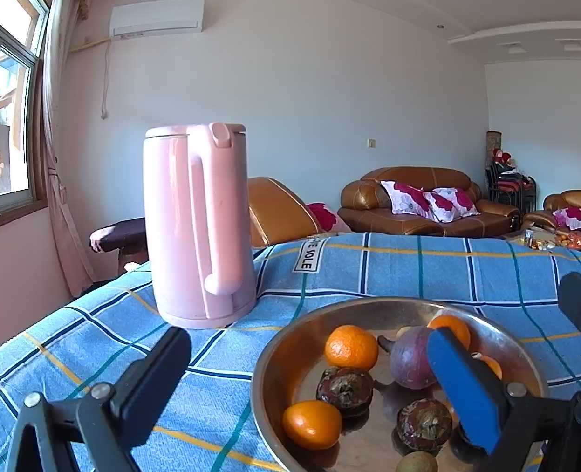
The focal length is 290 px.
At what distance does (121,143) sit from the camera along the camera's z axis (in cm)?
192.9

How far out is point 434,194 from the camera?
250.9cm

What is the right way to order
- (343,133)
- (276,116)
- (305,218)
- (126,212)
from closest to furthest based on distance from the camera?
(305,218)
(126,212)
(276,116)
(343,133)

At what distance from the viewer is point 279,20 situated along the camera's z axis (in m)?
2.146

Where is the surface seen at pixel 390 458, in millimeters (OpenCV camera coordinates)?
(64, 148, 138)

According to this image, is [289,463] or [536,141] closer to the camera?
[289,463]

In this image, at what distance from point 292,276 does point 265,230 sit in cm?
83.6

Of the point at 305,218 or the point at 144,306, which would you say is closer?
the point at 144,306

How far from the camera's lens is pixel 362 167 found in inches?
110.70

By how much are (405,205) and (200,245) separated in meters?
2.304

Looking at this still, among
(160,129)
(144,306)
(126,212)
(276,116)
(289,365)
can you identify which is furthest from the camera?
(276,116)

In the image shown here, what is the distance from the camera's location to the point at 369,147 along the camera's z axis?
9.179 feet

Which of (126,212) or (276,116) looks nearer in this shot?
(126,212)

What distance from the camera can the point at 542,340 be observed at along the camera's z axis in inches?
8.51

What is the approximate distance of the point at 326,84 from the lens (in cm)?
247.9

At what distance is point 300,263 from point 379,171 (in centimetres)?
261.8

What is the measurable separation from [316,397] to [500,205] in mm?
3698

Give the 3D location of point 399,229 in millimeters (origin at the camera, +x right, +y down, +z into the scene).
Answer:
(823, -58, 2052)

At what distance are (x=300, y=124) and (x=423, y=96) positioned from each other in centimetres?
175.5

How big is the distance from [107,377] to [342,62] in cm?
304.6

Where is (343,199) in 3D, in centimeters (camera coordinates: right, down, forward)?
(50.5, -35.8, 271.1)

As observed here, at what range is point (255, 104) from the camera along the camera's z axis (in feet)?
7.500

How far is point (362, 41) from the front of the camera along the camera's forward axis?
250.4 centimetres
